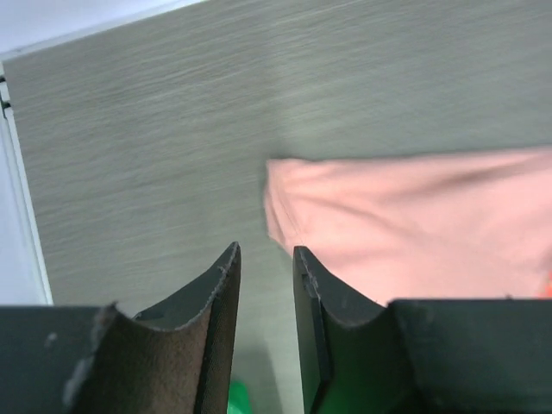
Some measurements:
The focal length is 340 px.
Operator: Would you say point column 494, row 371 or point column 11, row 172 is farther from the camera? Return JSON.
Robot: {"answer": "point column 11, row 172"}
Operator: Work out how far point column 11, row 172 is from point column 131, row 172. Use centimetres. Return JSON.
Robot: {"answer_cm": 13.9}
Operator: Let me know the depth of point column 224, row 228. Use centimetres. Return JSON.
Robot: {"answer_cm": 33.0}
Operator: Point column 131, row 172 — depth, in centimetres? Return JSON.
Robot: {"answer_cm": 34.0}
Operator: How far is point column 206, row 149 from where the picture was taken, in centimetres? Return JSON.
Robot: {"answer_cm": 32.9}
